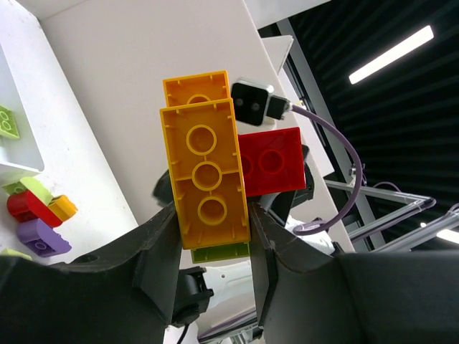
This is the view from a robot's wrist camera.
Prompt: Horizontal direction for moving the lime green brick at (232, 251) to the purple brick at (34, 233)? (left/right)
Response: left

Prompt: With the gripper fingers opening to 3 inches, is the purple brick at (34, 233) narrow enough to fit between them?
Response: yes

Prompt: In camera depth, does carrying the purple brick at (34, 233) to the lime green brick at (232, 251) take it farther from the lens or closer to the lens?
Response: closer

